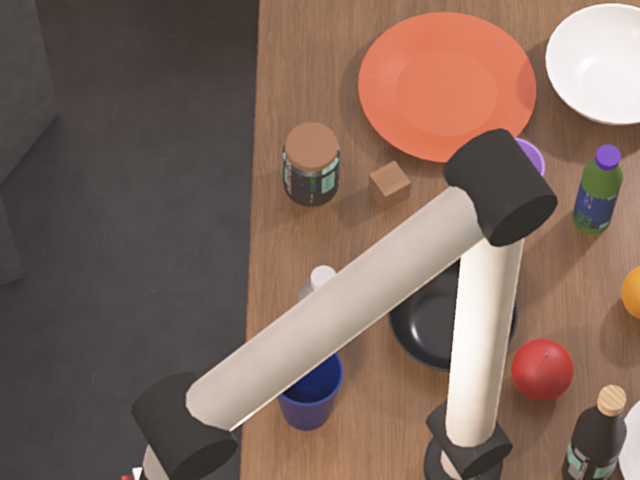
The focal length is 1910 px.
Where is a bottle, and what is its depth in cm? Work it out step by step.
Position in the image: (598, 191)
Opposite edges: (579, 184), (618, 194)
Size in pixels = sqrt((618 - 579)^2 + (194 - 184)^2) = 40 px
True size: about 5.0 cm
Depth = focal length * true size / size in pixels = 1910 * 5.0 / 40 = 238.8 cm
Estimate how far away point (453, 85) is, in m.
2.593
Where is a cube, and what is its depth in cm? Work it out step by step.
Position in the image: (389, 185)
Opposite edges: (380, 169), (398, 202)
Size in pixels = sqrt((398 - 380)^2 + (202 - 169)^2) = 38 px
True size: about 5.0 cm
Depth = focal length * true size / size in pixels = 1910 * 5.0 / 38 = 251.3 cm
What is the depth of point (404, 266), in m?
1.700
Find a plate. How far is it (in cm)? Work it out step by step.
Position in the image: (445, 83)
Opposite edges: (365, 112), (525, 55)
Size in pixels = sqrt((525 - 365)^2 + (112 - 55)^2) = 170 px
True size: about 23.6 cm
Depth = focal length * true size / size in pixels = 1910 * 23.6 / 170 = 265.2 cm
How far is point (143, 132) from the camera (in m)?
3.541
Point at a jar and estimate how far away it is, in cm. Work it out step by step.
Position in the image: (311, 164)
Opposite edges: (283, 164), (339, 164)
Size in pixels = 339 - 283 = 56 px
True size: about 7.1 cm
Depth = focal length * true size / size in pixels = 1910 * 7.1 / 56 = 242.2 cm
